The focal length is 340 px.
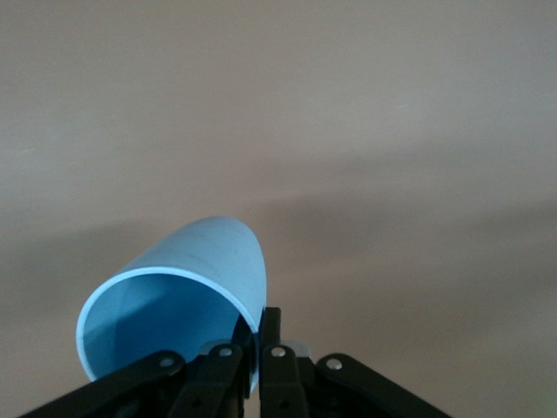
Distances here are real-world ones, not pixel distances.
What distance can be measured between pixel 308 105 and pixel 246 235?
0.254 metres

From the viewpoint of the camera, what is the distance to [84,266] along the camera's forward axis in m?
0.378

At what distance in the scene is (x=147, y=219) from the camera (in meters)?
0.386

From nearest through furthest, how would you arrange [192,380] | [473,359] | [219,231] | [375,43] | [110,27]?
[192,380] → [219,231] → [110,27] → [375,43] → [473,359]

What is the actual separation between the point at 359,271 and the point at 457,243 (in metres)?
0.154

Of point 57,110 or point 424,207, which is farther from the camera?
point 424,207

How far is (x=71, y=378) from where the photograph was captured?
0.392 m

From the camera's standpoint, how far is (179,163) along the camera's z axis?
38.4 cm

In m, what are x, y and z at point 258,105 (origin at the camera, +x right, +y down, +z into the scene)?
(-0.027, -0.125, 0.395)

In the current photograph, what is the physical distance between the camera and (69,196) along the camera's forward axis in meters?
0.364

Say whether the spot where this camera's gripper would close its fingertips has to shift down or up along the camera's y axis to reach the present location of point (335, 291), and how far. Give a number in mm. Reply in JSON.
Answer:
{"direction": "down", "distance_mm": 43}

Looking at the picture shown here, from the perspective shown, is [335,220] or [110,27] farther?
[335,220]

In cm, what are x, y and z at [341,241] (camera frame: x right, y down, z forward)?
(7.9, 3.8, 44.3)

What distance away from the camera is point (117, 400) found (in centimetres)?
9.5

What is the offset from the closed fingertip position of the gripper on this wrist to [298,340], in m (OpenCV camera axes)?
(0.034, 0.108, 0.284)

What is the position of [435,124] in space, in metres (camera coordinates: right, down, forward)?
(0.206, -0.118, 0.448)

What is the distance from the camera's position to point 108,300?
15.2 centimetres

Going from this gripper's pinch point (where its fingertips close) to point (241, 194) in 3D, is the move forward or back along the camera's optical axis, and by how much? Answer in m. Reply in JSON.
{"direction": "forward", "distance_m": 0.241}

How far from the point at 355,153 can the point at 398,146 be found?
61 mm

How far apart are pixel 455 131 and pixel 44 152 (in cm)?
50.0

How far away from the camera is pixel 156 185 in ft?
1.255

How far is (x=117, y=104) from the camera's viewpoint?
0.361 m

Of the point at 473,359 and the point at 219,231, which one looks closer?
the point at 219,231

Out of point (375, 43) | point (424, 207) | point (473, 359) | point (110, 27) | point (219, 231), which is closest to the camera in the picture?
point (219, 231)

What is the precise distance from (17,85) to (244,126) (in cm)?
23.3

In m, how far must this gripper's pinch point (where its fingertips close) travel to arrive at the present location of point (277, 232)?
0.260

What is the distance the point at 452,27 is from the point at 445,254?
1.000 feet
